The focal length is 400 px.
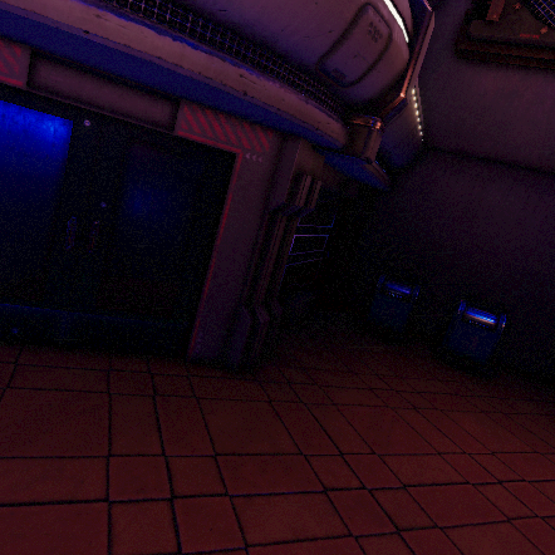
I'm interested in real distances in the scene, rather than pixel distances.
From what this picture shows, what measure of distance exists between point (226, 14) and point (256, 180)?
6.10 ft

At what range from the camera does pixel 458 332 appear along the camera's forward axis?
8.22 metres

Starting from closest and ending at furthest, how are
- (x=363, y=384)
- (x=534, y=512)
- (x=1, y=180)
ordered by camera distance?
(x=1, y=180) < (x=534, y=512) < (x=363, y=384)

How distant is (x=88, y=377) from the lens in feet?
13.3

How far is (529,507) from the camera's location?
417cm

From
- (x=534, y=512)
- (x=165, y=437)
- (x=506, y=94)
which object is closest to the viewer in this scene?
(x=165, y=437)

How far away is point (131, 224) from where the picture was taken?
14.3 ft

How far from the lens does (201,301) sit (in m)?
4.81

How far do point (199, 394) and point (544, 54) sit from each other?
850cm

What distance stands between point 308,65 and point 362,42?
0.50m

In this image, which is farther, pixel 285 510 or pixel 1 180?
pixel 1 180

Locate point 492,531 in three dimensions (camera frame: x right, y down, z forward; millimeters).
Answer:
(1869, 2222, 3656)

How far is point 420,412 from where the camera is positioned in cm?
554

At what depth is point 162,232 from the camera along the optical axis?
14.8 feet

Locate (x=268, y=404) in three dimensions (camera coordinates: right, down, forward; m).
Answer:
(-0.12, 1.44, 4.57)

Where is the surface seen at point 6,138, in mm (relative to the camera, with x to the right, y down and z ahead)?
(-2603, -1331, 3700)

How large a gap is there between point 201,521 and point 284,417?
1727 mm

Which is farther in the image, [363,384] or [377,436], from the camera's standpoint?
[363,384]

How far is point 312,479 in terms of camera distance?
3.59 metres

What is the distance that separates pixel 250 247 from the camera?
190 inches

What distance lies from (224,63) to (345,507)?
3705 mm

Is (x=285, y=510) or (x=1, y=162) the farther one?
(x=1, y=162)

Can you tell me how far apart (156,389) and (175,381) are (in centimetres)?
31
